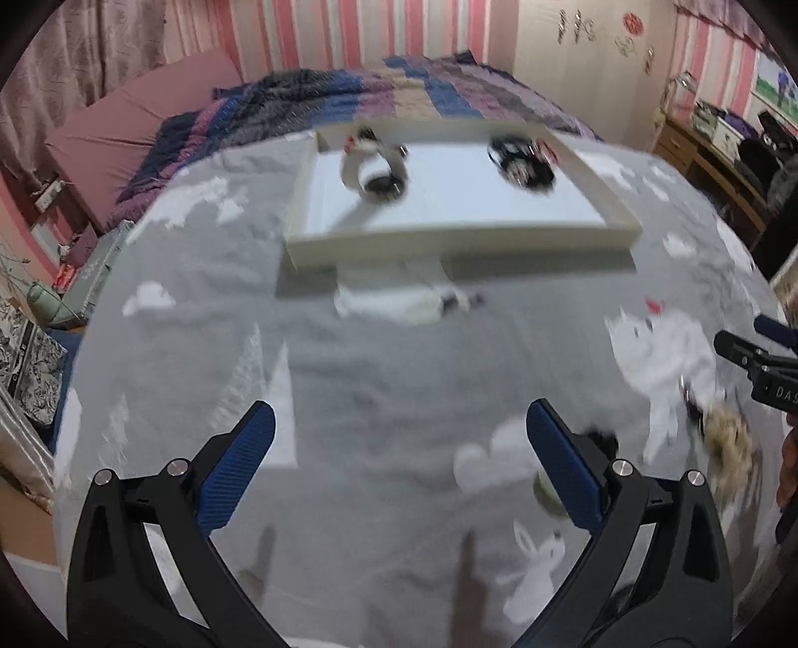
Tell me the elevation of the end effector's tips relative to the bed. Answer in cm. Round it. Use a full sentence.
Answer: The fingertips are 4 centimeters off the bed.
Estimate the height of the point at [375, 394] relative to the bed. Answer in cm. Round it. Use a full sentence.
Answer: The point at [375, 394] is 0 centimeters above the bed.
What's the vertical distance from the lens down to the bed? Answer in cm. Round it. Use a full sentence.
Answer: The lens's height over the bed is 17 centimeters.
